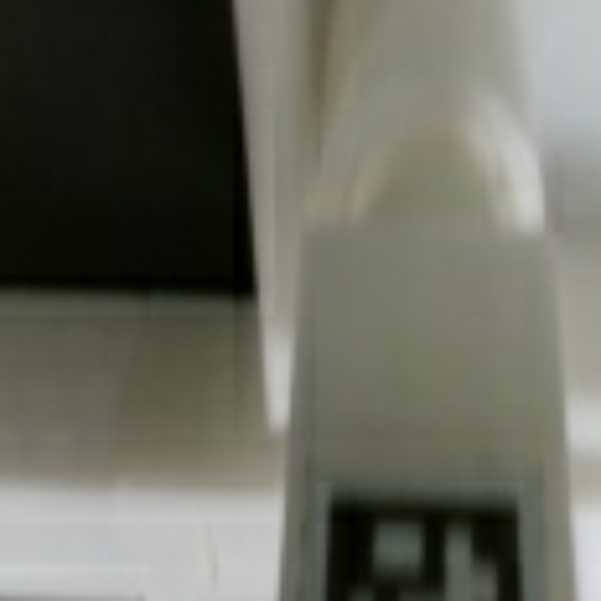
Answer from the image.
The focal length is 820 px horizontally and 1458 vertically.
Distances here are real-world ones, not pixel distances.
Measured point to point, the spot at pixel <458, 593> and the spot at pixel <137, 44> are 3.4 inches apart.
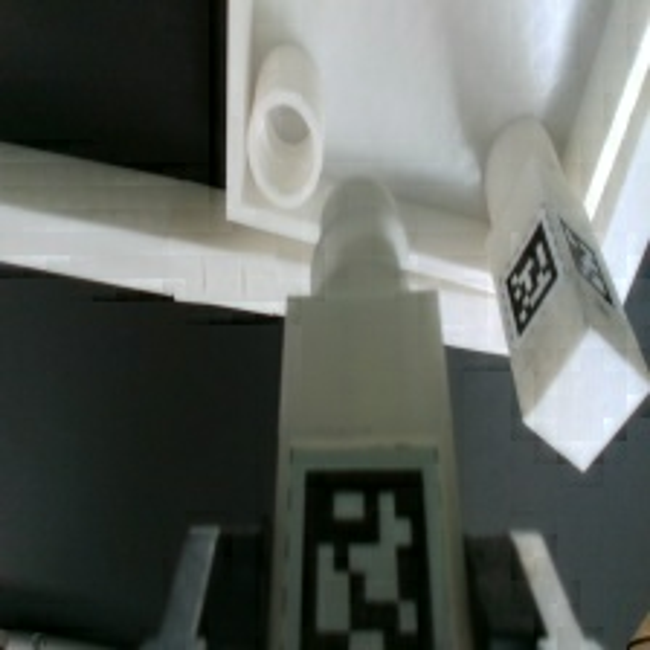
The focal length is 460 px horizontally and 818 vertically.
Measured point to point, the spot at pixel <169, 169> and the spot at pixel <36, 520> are 9.2 inches apart.
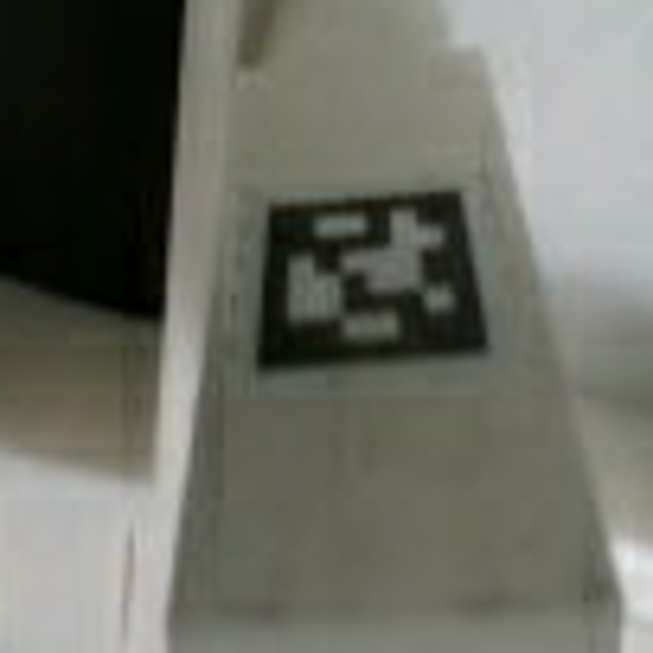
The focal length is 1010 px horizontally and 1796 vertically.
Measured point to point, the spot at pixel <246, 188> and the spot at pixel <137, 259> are 2.3 inches apart.
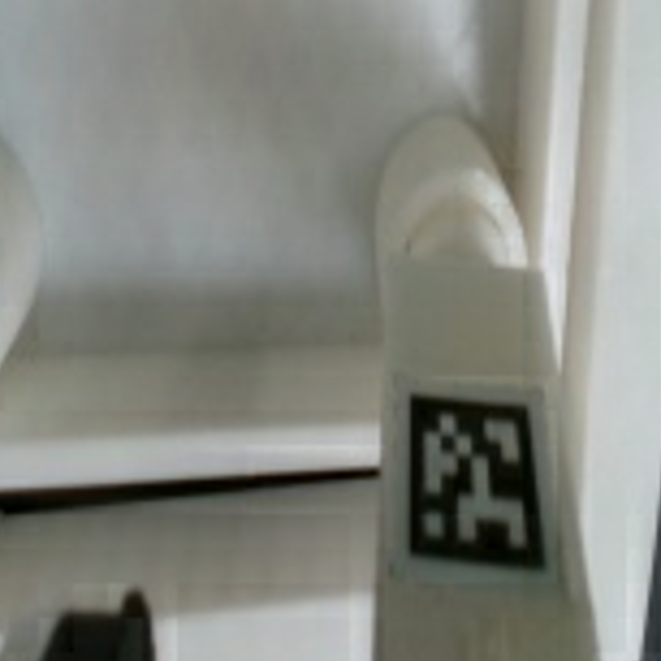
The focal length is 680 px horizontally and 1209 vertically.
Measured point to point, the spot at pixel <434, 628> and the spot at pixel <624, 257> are 3.3 inches apart.
